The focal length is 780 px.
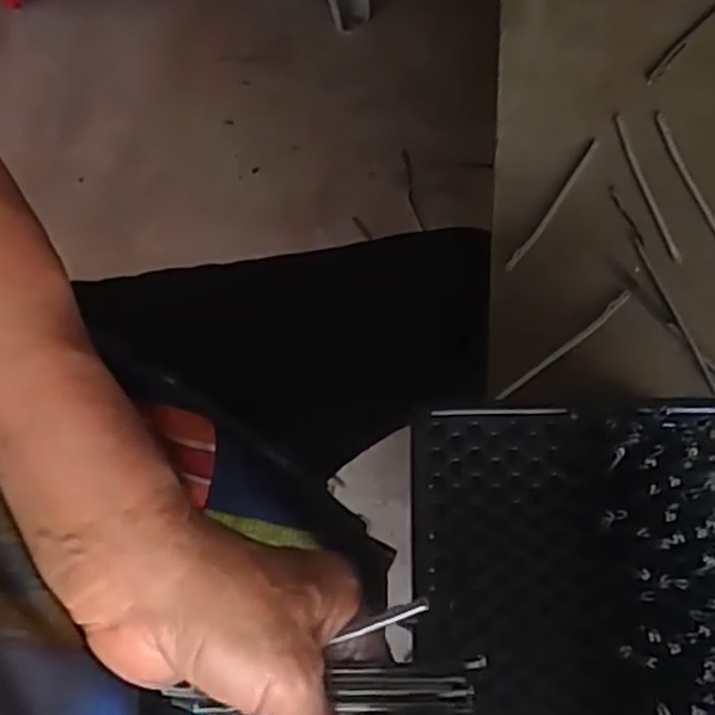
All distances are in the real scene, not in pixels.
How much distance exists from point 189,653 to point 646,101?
43.6 cm

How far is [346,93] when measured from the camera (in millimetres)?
1127

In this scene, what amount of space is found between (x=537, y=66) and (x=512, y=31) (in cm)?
3.0

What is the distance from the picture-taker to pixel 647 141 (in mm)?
493

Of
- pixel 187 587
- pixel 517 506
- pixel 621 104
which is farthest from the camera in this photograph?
pixel 621 104

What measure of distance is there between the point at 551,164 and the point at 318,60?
74.9 centimetres

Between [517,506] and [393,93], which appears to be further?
[393,93]

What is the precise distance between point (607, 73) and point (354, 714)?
0.423 metres

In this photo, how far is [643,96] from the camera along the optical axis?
1.657ft

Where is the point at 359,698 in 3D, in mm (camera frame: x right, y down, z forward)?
(1, 130, 301)

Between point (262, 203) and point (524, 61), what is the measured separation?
2.081ft

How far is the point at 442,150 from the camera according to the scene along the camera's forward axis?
105.5 centimetres

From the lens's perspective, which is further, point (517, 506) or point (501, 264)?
point (501, 264)

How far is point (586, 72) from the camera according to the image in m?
0.511

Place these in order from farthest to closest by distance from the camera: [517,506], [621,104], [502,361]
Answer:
[621,104] > [502,361] > [517,506]

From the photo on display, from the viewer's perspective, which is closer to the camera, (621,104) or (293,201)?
(621,104)

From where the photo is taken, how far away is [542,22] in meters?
0.524

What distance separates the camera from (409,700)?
0.303 metres

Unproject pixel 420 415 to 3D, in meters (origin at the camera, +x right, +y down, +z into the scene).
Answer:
(0.030, 0.027, 0.367)

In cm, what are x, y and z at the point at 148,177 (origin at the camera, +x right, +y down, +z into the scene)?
(-29.5, -25.5, 109.9)

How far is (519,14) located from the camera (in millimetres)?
521

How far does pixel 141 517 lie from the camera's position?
25.7 centimetres

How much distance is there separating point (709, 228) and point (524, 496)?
0.240m
